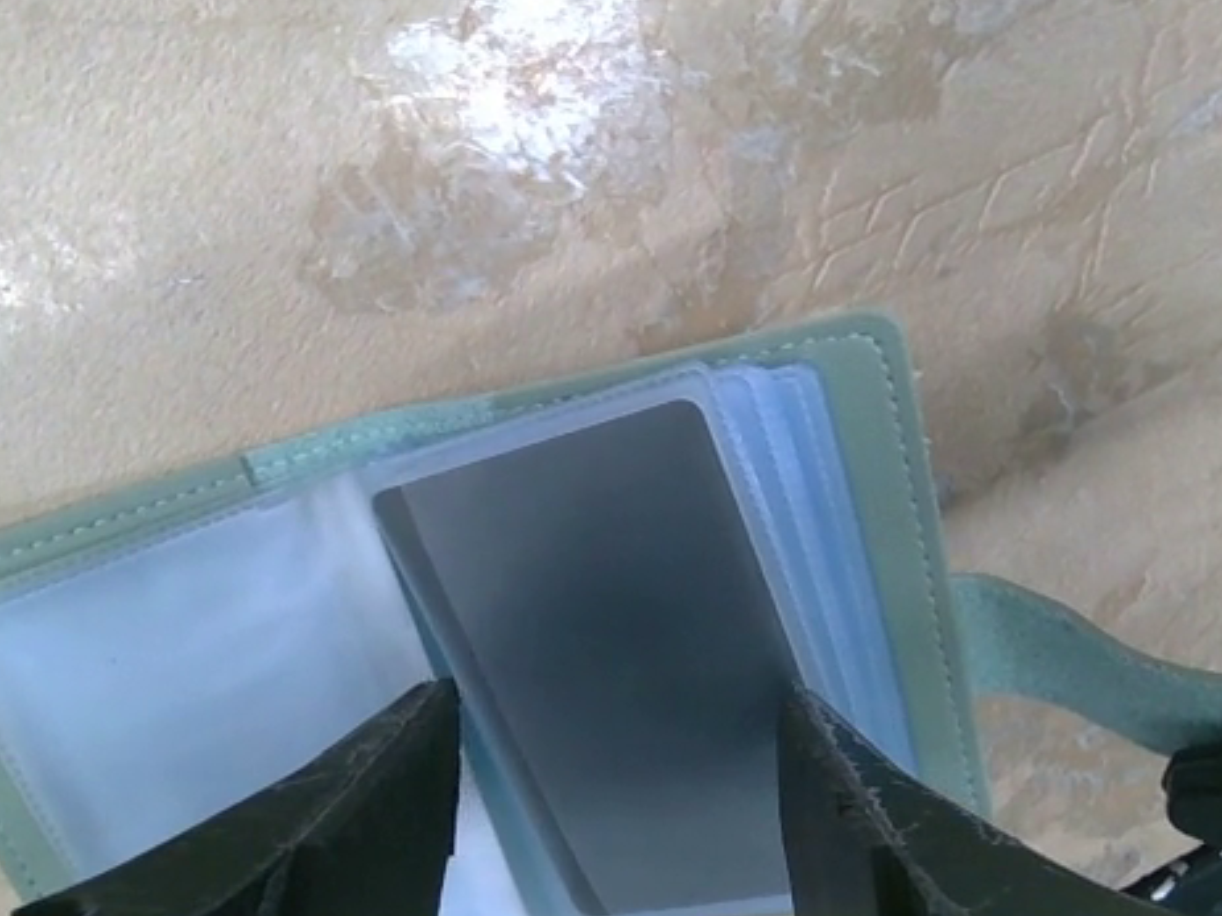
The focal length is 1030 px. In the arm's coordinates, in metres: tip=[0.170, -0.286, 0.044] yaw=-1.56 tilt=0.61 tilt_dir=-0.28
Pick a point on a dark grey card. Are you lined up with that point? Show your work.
Dark grey card: at (603, 661)
Where the gripper would land, going straight down: (606, 684)
Gap right in the image ≈ -0.001 m
Gap up in the image ≈ 0.003 m
Image right, in the arm's axes = (cos(yaw), sin(yaw)) = (cos(-1.56), sin(-1.56)) = (0.011, -1.000)
Image up, in the arm's axes = (-sin(yaw), cos(yaw)) = (1.000, 0.011)
Move = gap right × image right + gap up × image up = -0.001 × (0.011, -1.000) + 0.003 × (1.000, 0.011) = (0.003, 0.001) m
Goal = tip + move = (0.170, -0.286) + (0.003, 0.001) = (0.173, -0.285) m
Length of the move = √(0.003² + 0.001²) = 0.003 m
Lined up (within 0.02 m)? 0.003 < 0.02, so yes
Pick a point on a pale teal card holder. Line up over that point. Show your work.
Pale teal card holder: at (128, 661)
Where the gripper would land, going straight down: (606, 684)
Gap right in the image ≈ -0.072 m
Gap up in the image ≈ 0.003 m
Image right, in the arm's axes = (cos(yaw), sin(yaw)) = (cos(-1.56), sin(-1.56)) = (0.011, -1.000)
Image up, in the arm's axes = (-sin(yaw), cos(yaw)) = (1.000, 0.011)
Move = gap right × image right + gap up × image up = -0.072 × (0.011, -1.000) + 0.003 × (1.000, 0.011) = (0.002, 0.072) m
Goal = tip + move = (0.170, -0.286) + (0.002, 0.072) = (0.172, -0.214) m
Length of the move = √(0.002² + 0.072²) = 0.072 m
Already lined up (within 0.02 m)? 0.072 ≥ 0.02, so no
